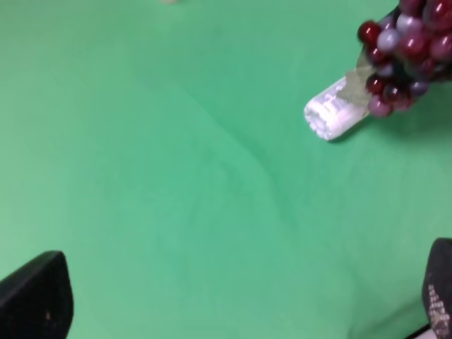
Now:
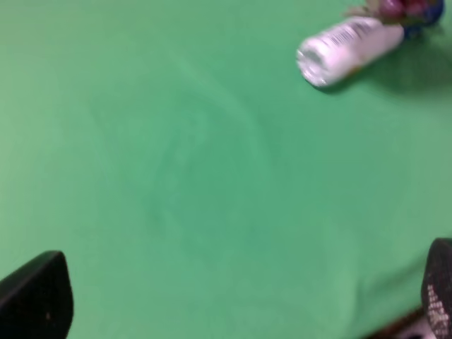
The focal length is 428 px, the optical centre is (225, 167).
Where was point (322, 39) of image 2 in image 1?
[325, 104]
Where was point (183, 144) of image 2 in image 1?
[204, 203]
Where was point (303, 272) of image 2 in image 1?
[305, 318]
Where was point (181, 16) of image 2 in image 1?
[198, 68]
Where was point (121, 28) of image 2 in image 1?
[144, 87]
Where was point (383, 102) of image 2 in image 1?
[384, 149]
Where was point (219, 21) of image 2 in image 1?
[232, 71]
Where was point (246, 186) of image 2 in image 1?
[259, 241]
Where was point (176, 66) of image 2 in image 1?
[195, 124]
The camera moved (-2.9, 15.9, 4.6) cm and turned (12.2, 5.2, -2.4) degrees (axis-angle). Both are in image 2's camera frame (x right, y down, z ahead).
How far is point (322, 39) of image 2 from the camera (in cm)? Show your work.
In image 1: (325, 104)
Lens distortion: small
Without the rotation = (325, 104) rotated by (-12.2, -5.2, 2.4) degrees = (285, 199)
Shift in y = 199 - 39 = 160 px
Pixels from centre = 199 - 167 = 32 px
Depth = (focal length * move down - pixels from centre * move ahead) / shift = (428 * 15.9 - 32 * 4.6) / 160 = (6805.2 - 147.2) / 160 = 6658 / 160 = 41.6 cm
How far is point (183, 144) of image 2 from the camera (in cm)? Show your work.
In image 1: (204, 203)
Lens distortion: small
Without the rotation = (204, 203) rotated by (-12.2, -5.2, 2.4) degrees = (159, 297)
Shift in y = 297 - 144 = 153 px
Pixels from centre = 297 - 167 = 130 px
Depth = (focal length * move down - pixels from centre * move ahead) / shift = (428 * 15.9 - 130 * 4.6) / 153 = (6805.2 - 598) / 153 = 6207.2 / 153 = 40.6 cm
